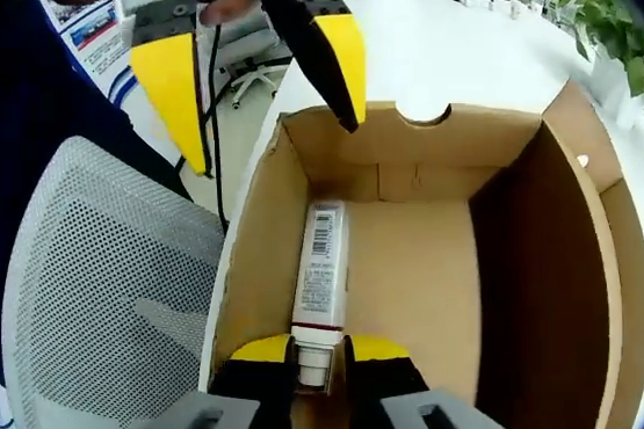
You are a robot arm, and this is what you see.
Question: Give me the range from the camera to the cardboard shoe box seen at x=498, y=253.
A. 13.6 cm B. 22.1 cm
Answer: A. 13.6 cm

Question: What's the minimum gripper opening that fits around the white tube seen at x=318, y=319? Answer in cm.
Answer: 2.8 cm.

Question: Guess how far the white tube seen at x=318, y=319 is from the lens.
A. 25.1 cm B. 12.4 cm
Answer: B. 12.4 cm

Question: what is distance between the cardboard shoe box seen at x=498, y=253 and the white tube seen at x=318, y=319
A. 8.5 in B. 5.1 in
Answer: B. 5.1 in

